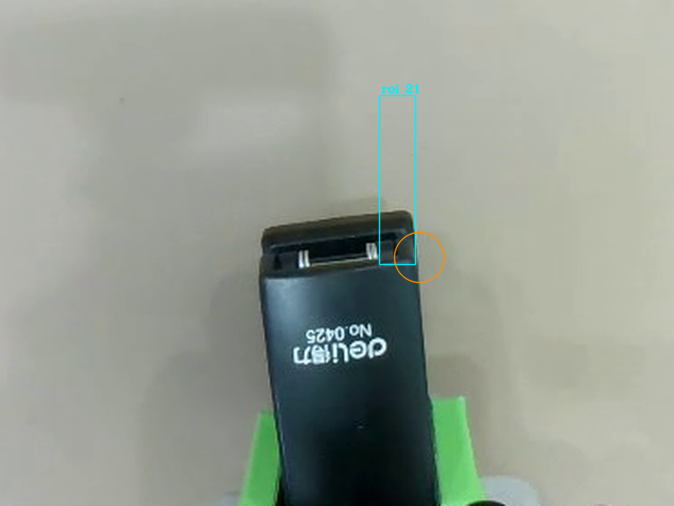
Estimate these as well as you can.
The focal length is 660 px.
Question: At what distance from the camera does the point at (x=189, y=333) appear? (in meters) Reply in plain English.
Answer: Maybe 0.161 m.

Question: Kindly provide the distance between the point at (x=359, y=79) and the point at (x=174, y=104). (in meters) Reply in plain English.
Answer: Best guess: 0.043 m.

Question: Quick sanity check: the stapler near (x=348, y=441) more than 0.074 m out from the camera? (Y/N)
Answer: Y

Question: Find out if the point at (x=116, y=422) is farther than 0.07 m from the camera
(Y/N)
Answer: Y

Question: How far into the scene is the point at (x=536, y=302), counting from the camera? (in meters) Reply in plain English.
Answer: Roughly 0.172 m.

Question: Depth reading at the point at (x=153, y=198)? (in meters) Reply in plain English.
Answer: Approximately 0.150 m.

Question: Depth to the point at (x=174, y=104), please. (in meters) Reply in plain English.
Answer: About 0.145 m.

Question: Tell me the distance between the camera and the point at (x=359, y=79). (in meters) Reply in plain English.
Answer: Its depth is about 0.149 m.

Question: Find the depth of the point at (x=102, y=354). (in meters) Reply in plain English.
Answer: Its depth is about 0.159 m.

